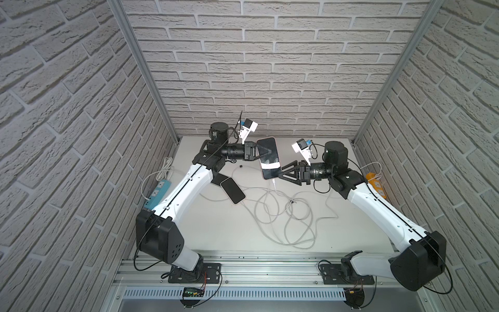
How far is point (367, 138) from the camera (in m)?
1.158
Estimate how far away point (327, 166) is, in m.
0.622
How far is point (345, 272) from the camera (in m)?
0.663
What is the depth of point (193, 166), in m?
0.553
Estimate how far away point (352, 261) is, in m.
0.638
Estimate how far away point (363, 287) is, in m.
0.723
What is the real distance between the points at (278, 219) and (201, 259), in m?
0.384
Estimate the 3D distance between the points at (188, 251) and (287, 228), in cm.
45.9
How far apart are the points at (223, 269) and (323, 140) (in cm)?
94.8
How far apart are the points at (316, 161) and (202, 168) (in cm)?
36.6
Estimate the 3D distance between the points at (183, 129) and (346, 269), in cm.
111.4
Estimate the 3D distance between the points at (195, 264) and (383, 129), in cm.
109.0
